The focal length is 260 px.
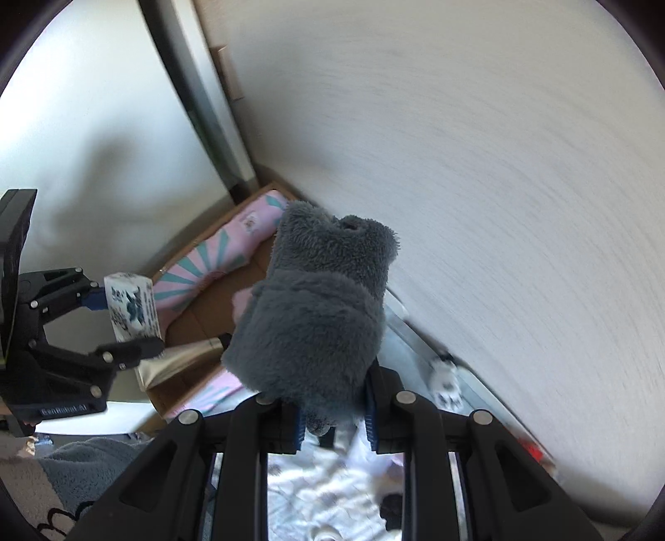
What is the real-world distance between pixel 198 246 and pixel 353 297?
1.030 ft

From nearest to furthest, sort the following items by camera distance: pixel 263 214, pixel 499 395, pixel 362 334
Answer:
1. pixel 362 334
2. pixel 499 395
3. pixel 263 214

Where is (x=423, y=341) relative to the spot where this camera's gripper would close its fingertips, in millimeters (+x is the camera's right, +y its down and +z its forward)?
(126, 50, 199)

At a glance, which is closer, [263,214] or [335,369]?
[335,369]

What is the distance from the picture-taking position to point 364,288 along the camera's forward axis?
0.098m

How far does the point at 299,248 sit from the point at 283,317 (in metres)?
0.030

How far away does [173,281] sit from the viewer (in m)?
0.334

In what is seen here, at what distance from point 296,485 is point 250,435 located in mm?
324

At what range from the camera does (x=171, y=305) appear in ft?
1.161

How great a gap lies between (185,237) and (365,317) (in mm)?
372

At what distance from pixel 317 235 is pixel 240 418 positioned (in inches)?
2.90

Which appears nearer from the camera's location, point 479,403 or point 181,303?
point 479,403

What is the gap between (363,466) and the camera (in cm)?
27.5

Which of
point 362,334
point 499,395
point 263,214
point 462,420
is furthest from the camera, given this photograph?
point 263,214

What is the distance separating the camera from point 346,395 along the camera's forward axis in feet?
0.269

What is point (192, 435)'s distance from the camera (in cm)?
5.3

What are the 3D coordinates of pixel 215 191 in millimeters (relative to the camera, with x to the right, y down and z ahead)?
(-172, -128, 335)

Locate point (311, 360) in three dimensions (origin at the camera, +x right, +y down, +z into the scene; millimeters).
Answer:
(-7, 27, 82)

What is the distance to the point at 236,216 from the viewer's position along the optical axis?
34.0cm

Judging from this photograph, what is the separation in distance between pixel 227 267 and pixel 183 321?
120 millimetres

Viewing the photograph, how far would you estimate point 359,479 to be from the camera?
10.49 inches

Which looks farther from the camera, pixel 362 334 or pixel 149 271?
pixel 149 271

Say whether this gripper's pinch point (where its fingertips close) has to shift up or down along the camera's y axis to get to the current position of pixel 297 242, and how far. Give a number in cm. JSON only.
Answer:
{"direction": "up", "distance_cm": 5.1}

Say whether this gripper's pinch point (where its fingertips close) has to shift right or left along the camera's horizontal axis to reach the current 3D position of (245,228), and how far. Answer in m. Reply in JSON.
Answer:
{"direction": "left", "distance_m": 0.128}

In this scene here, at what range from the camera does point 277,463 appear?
280 millimetres

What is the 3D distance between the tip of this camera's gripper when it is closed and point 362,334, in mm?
44

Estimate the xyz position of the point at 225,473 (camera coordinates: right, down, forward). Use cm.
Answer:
(-2.4, 4.5, 4.2)
